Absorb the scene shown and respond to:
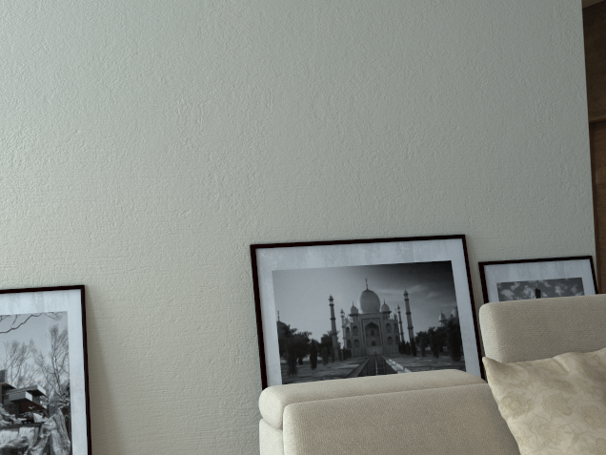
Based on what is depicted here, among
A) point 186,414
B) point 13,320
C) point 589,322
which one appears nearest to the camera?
point 589,322

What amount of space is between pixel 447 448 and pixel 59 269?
2038 millimetres

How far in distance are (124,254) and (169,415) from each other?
801mm

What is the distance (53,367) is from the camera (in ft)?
12.5

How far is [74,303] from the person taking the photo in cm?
389

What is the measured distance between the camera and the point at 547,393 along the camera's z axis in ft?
8.93

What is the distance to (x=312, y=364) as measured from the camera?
13.7ft

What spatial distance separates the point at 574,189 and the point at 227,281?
2.04 m

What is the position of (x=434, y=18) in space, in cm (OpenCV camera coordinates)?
(70, -112, 453)

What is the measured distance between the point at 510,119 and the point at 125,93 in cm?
210

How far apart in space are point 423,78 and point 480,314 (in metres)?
1.84

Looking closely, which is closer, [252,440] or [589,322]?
[589,322]

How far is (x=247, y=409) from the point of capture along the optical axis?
4191 mm

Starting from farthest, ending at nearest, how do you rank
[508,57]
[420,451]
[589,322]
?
1. [508,57]
2. [589,322]
3. [420,451]

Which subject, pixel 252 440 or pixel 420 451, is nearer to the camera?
pixel 420 451

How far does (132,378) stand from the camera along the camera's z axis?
400cm

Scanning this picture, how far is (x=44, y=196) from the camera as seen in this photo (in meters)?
3.87

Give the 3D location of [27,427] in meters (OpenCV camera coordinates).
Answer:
(-1.23, 0.89, 3.73)

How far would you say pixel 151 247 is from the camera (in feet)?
13.2

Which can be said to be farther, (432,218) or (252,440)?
(432,218)

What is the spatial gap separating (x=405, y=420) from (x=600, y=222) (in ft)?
18.2

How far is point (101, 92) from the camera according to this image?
13.0 feet

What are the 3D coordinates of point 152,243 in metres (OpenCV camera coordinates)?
(-0.72, 0.08, 4.03)
